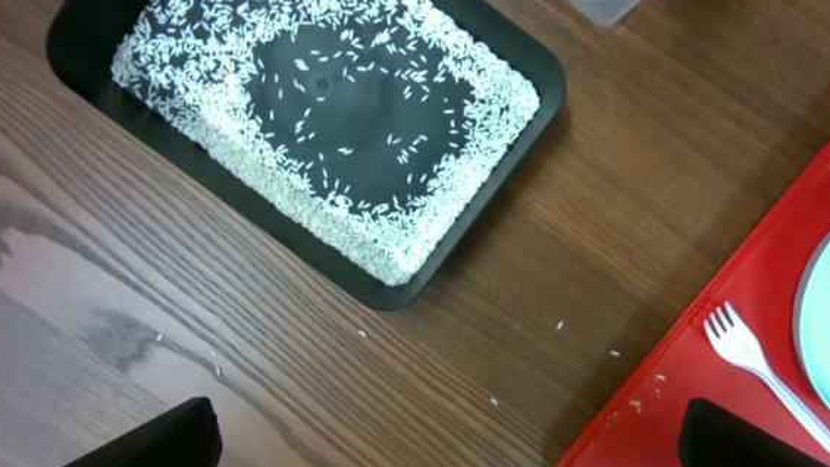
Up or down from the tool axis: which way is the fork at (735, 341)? Down.
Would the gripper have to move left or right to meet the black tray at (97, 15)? Left.
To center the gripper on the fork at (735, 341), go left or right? Right.
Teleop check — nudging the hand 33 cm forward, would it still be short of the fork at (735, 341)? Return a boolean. False
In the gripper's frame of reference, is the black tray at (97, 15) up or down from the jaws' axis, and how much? 7.6 cm up.
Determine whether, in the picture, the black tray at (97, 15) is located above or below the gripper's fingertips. Above.
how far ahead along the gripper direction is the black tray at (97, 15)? Approximately 25.9 cm.
